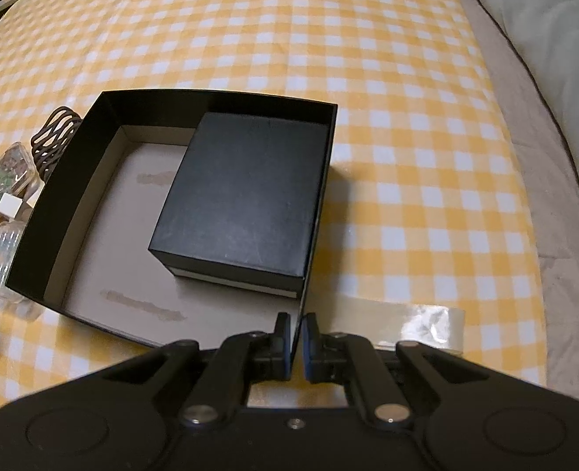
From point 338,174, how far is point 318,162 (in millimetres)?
60

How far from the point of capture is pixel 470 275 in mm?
229

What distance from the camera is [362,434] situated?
5.0cm

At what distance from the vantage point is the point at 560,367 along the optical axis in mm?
195

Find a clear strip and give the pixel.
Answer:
(415, 320)

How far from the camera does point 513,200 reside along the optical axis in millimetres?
253

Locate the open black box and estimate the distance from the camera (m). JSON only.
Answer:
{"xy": [72, 206], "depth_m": 0.220}

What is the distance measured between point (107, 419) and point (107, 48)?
1.500 ft

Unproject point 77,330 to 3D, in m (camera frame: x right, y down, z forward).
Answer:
(-0.168, 0.074, 0.212)

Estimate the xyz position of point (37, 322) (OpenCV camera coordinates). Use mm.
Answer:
(-217, 73, 212)

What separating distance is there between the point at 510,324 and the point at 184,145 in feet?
1.04

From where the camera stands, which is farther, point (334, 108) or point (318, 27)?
point (318, 27)

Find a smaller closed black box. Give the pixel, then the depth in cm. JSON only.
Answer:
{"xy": [243, 193], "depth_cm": 19.9}

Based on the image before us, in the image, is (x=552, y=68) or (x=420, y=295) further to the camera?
(x=552, y=68)

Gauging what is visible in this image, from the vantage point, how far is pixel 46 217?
0.19m

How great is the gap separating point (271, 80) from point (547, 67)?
346 mm

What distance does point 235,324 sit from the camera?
0.21 meters

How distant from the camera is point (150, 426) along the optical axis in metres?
0.05

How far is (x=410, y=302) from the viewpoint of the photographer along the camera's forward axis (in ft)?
0.73
